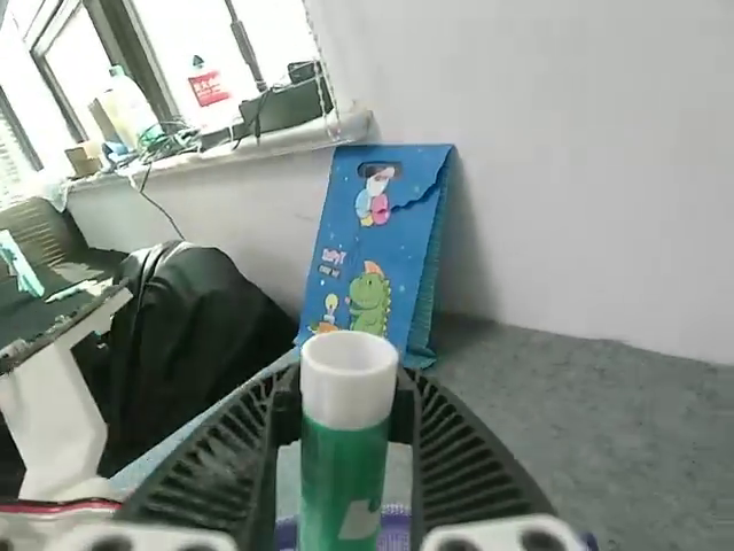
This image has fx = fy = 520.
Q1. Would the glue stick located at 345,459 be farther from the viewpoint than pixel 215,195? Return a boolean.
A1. false

